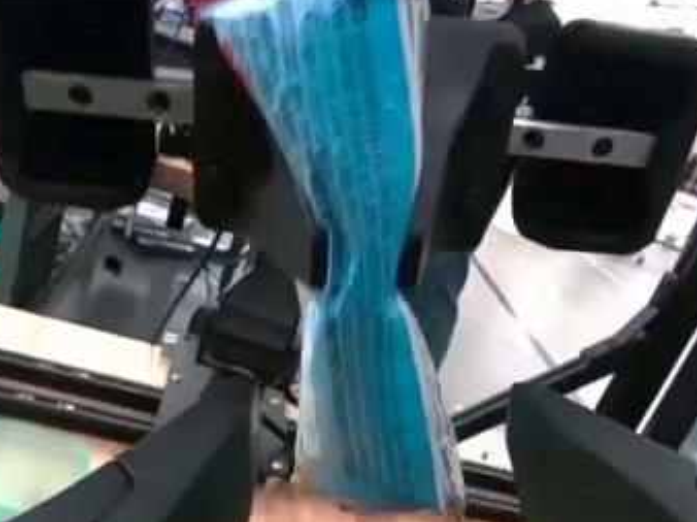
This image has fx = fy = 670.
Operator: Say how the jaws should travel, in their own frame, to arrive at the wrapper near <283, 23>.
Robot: Left: 0.018 metres, up: 0.060 metres, forward: 0.011 metres.
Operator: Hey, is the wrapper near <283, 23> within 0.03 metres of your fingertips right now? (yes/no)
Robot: No.
